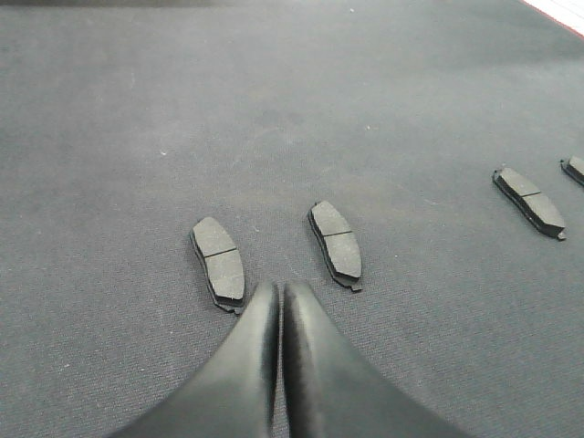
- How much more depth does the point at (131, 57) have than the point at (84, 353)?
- The gap is 13.5 in.
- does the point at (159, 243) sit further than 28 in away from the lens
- No
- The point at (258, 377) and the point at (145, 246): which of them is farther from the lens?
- The point at (145, 246) is the farther one.
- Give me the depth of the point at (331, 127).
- Around 24.2 in.
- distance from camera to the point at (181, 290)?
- Depth: 15.9 in.
